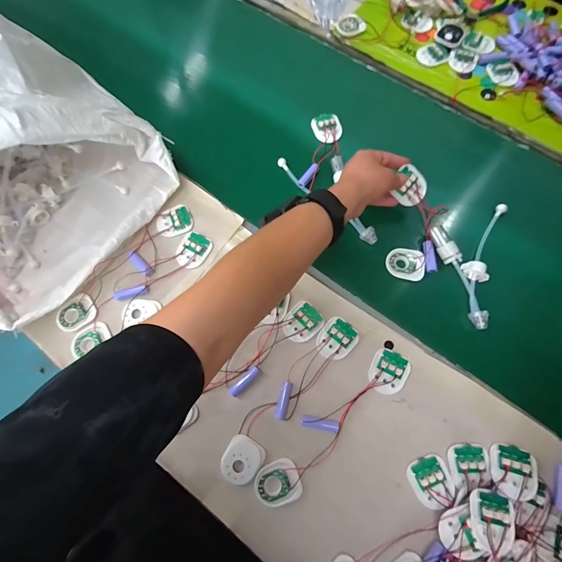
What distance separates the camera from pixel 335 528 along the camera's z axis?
1.313ft

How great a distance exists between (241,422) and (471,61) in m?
0.753

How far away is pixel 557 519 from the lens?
0.379 metres

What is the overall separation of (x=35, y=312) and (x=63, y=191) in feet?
0.713

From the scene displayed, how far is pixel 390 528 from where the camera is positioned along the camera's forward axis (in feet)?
1.292

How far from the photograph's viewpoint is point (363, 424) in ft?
1.420

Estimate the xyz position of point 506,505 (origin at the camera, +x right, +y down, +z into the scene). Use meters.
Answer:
(0.257, 0.256, 0.366)

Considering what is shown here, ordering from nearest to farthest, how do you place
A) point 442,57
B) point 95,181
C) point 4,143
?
point 4,143
point 95,181
point 442,57

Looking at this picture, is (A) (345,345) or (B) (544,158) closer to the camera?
(A) (345,345)

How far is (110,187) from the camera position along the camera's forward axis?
54.8 centimetres

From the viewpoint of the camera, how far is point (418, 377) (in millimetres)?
441

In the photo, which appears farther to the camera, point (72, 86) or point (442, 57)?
point (442, 57)

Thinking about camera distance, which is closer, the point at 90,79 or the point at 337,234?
the point at 337,234

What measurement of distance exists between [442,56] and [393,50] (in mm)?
91

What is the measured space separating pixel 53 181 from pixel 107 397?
526 millimetres

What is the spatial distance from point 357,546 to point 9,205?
2.360 ft

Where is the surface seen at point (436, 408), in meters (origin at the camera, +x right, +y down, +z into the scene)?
(0.209, 0.171, 0.431)

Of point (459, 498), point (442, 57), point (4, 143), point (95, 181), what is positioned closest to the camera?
point (4, 143)

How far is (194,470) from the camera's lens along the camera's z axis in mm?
417

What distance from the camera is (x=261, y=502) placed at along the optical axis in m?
0.407

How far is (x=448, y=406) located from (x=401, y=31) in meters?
0.689

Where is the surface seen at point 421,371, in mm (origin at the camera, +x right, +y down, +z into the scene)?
(193, 124, 441)

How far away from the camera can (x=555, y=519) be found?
1.247ft
